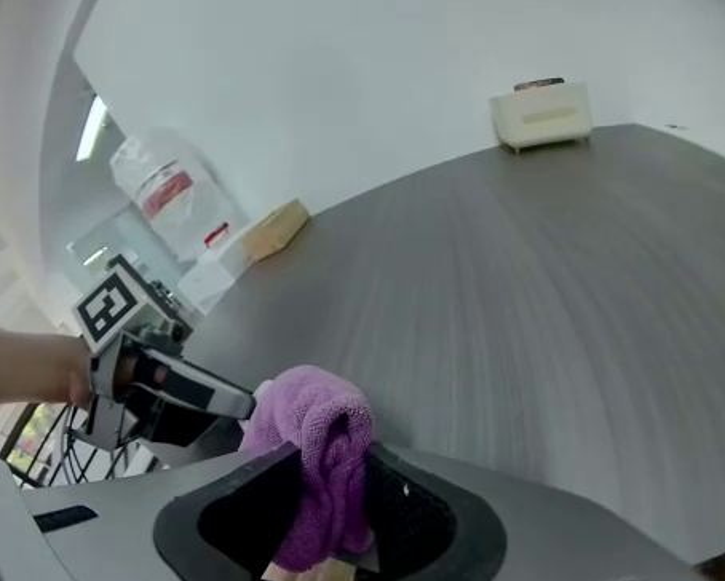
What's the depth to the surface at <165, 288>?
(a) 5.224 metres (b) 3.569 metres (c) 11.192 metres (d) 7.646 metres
b
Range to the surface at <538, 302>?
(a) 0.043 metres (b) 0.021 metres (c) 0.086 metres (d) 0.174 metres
d
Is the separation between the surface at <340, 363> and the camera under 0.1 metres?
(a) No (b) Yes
a
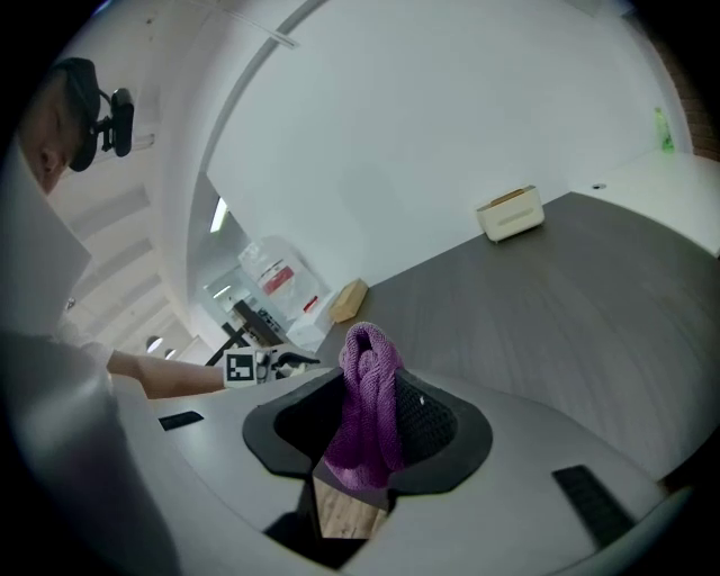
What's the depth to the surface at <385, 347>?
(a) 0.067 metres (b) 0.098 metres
b
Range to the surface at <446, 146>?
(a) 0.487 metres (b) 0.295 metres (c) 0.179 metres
a
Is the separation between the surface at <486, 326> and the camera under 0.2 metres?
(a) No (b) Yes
a
